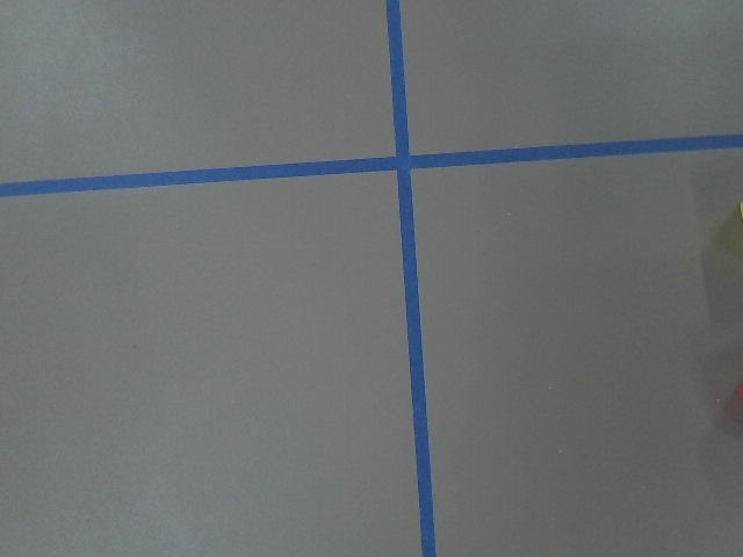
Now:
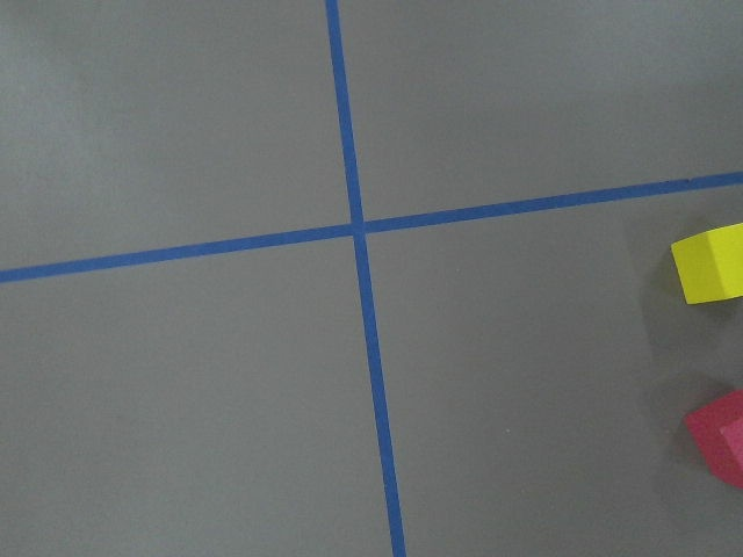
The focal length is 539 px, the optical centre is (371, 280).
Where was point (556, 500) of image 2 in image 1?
[590, 458]
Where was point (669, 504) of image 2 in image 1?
[707, 475]
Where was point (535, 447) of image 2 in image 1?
[577, 400]
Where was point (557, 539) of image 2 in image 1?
[586, 497]
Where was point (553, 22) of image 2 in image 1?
out of view
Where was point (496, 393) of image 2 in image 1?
[543, 339]
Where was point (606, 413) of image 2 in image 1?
[657, 374]
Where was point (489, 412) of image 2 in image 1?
[533, 358]
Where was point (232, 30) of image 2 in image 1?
out of view
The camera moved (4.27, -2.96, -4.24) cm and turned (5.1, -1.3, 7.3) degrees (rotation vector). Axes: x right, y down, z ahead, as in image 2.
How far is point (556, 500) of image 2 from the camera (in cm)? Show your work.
Match in image 1: (590, 458)
Lens distortion: small
With the camera's turn undone = (590, 458) rotated by (-5.1, 1.3, -7.3) degrees = (637, 483)
Disparity in x = 637 - 556 = 81 px
Pixels from centre = 637 - 371 = 266 px
Depth = (focal length * move right - pixels from centre * move ahead) / disparity = (539 * 4.27 - 266 * (-4.24)) / 81 = (2301.53 - (-1127.84)) / 81 = 3429.37 / 81 = 42.3 cm
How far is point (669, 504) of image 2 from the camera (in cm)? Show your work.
Match in image 1: (707, 475)
Lens distortion: small
With the camera's turn undone = (707, 475) rotated by (-5.1, 1.3, -7.3) degrees = (763, 486)
Disparity in x = 763 - 669 = 94 px
Pixels from centre = 763 - 371 = 392 px
Depth = (focal length * move right - pixels from centre * move ahead) / disparity = (539 * 4.27 - 392 * (-4.24)) / 94 = (2301.53 - (-1662.08)) / 94 = 3963.61 / 94 = 42.2 cm
